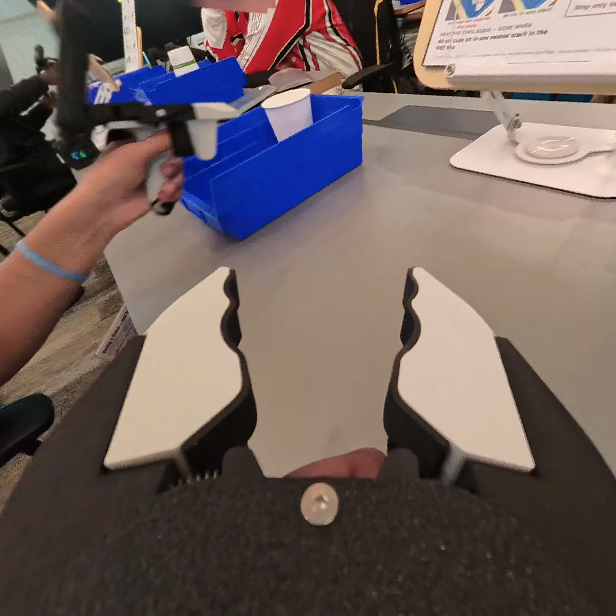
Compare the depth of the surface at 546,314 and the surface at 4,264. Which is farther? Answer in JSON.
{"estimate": "surface at 4,264"}

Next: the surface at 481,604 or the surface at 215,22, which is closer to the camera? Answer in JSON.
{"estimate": "surface at 481,604"}

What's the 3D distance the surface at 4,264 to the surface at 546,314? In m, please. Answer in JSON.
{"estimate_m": 0.544}

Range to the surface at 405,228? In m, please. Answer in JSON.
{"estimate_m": 0.378}

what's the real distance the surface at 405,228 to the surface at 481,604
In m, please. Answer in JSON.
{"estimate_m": 0.379}

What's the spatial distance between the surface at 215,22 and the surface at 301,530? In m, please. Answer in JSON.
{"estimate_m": 1.597}

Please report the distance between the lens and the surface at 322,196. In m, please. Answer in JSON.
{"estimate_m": 0.485}

